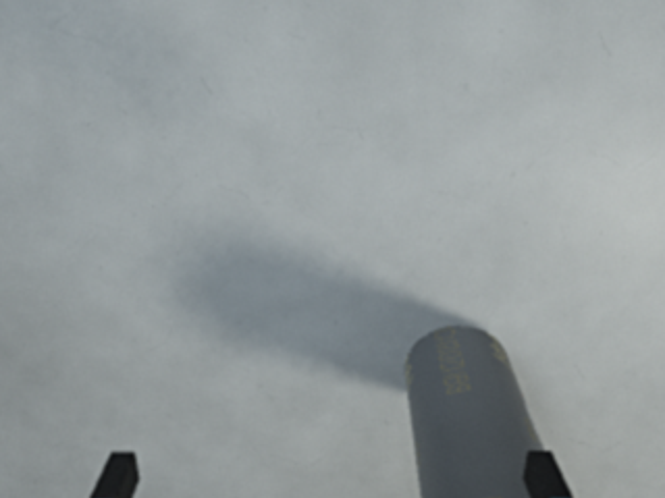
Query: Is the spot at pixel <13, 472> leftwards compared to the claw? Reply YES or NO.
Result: YES
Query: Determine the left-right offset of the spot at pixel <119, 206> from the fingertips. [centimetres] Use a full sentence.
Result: The left/right displacement of the spot at pixel <119, 206> relative to the tool tip is 9.9 cm to the left.
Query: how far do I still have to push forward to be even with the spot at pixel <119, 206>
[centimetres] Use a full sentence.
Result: Along where the gripper points, the separation between its tips and the spot at pixel <119, 206> is 14.3 cm.
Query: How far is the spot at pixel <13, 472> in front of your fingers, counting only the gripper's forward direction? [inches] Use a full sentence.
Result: Along the tool axis, the spot at pixel <13, 472> sits beyond the tool tip by 5.9 in.
